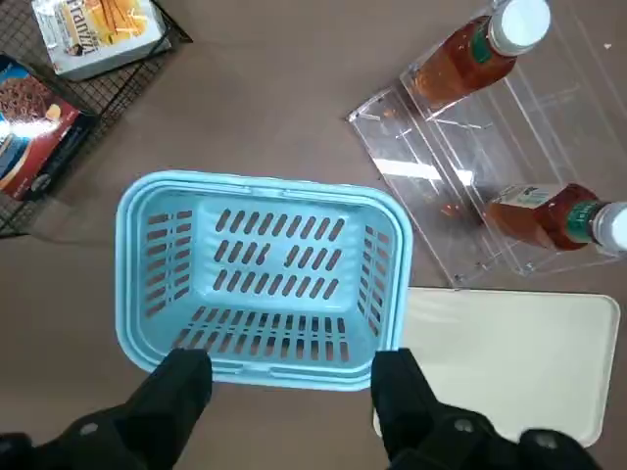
<question>With pixel columns counted from the left edge, is the white cap at (519, 24)'s column minus the centre column negative or positive?
A. negative
B. positive</question>
<answer>B. positive</answer>
<question>Could the gripper sweep through the whole left half of the photo and hit the white cap at (519, 24)?
A. yes
B. no</question>
<answer>B. no</answer>
